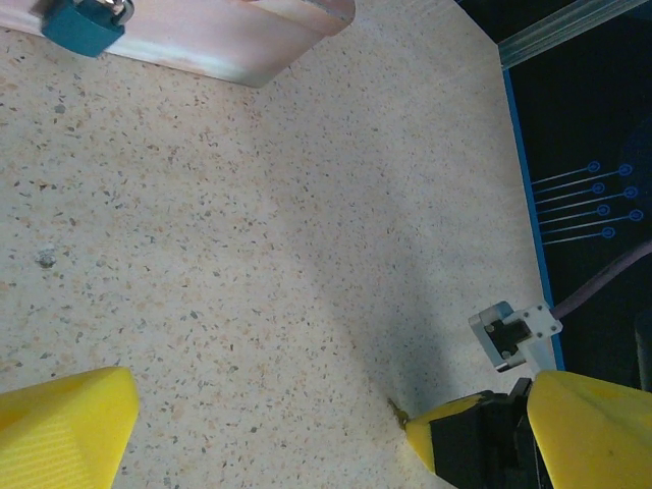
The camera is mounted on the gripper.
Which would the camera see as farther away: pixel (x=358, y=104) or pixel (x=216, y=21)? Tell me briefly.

My answer is pixel (x=358, y=104).

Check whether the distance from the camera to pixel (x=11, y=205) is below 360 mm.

Yes.

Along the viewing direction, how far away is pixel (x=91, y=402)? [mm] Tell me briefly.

Around 77 mm.

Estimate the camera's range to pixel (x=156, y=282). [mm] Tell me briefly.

201 mm, roughly.

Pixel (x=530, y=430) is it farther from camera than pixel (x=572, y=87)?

No.

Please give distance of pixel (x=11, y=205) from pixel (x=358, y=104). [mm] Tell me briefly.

My estimate is 275 mm.

